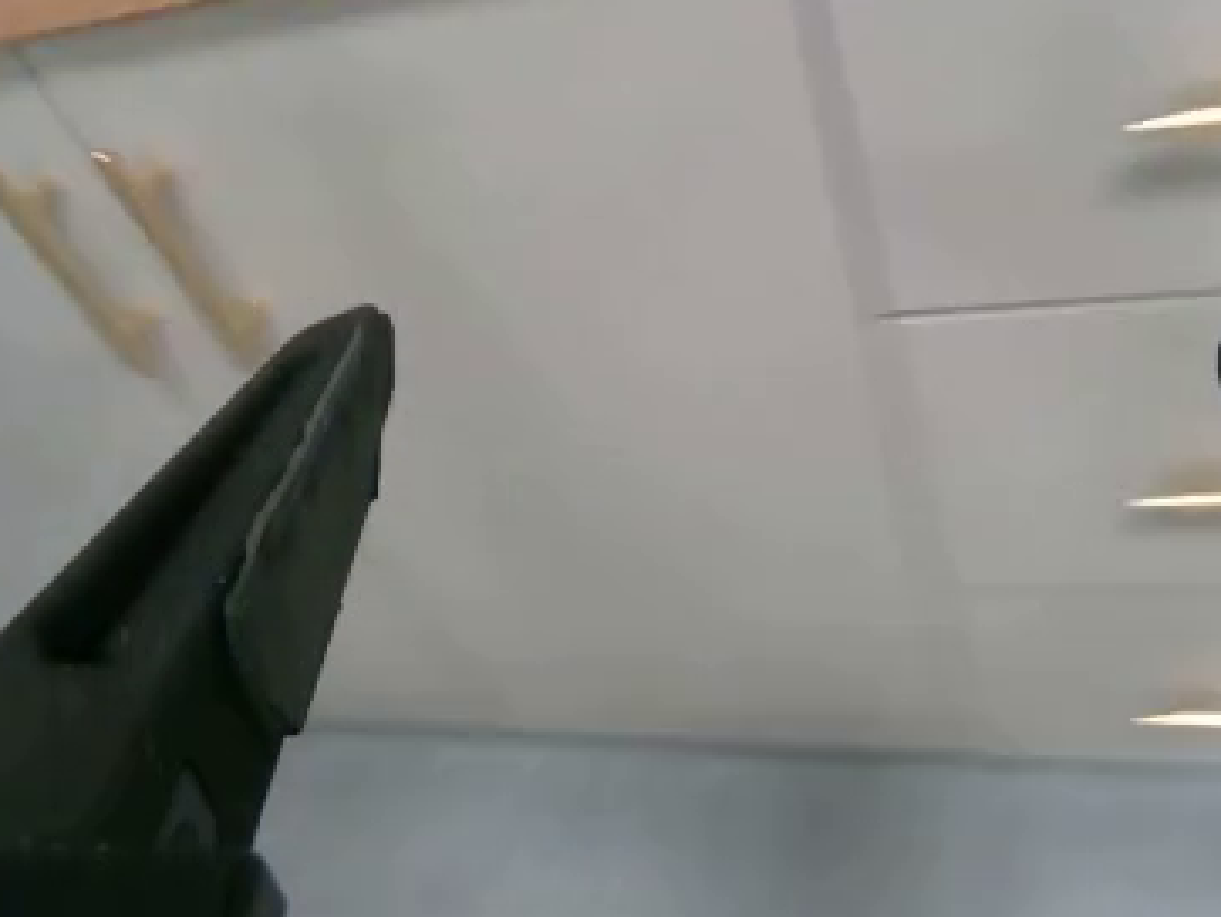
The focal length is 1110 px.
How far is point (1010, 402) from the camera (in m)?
0.581
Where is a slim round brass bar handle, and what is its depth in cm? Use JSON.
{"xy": [32, 197], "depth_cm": 60.2}
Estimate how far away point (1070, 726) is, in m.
0.792
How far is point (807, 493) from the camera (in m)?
0.664
